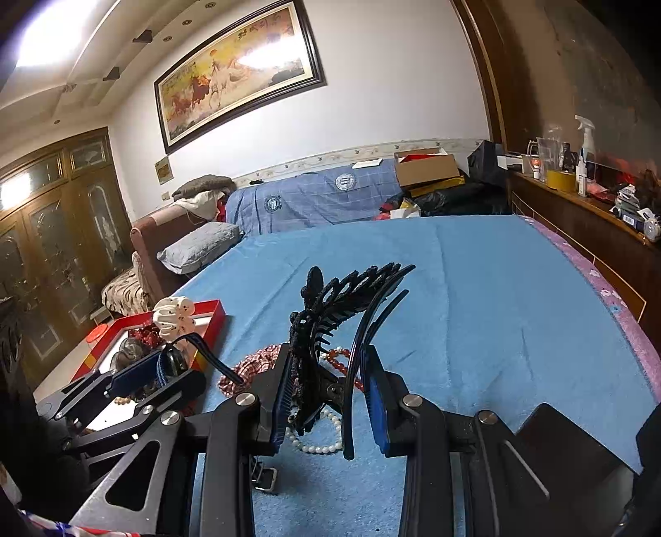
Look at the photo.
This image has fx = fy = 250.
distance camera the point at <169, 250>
1579 mm
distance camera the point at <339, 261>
498 mm
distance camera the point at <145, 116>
1998 mm
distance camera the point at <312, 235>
680 mm
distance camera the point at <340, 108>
1558 mm
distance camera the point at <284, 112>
1691 mm
